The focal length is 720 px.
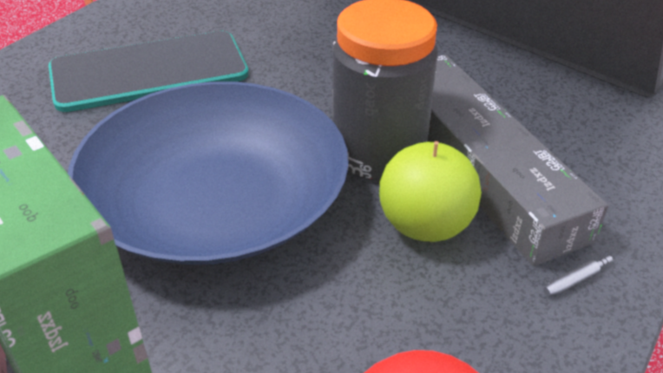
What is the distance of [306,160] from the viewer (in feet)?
1.620

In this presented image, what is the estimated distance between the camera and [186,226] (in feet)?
1.506

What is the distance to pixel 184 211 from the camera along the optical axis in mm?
470

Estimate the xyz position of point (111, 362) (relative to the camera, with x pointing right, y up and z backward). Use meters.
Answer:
(-0.078, -0.062, -0.256)

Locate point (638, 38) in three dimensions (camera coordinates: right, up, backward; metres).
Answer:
(0.226, 0.109, -0.522)

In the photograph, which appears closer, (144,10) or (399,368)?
(399,368)

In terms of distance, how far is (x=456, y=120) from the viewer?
495 mm

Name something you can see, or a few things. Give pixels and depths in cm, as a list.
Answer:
- plug (574, 277): 42.3 cm
- box (514, 171): 45.5 cm
- jar (383, 81): 43.9 cm
- bowl (211, 171): 49.9 cm

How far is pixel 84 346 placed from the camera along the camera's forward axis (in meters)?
0.243

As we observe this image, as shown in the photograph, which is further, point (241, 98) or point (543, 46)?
point (543, 46)

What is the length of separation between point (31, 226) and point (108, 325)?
1.78 inches

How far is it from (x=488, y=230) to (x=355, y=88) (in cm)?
12.6

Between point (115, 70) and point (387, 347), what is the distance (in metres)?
0.333

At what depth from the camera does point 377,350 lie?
39.4cm

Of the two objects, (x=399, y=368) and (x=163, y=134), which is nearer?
(x=399, y=368)

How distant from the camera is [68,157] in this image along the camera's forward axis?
516 millimetres

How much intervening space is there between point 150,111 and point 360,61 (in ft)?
0.535

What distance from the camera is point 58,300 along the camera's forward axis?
0.738ft
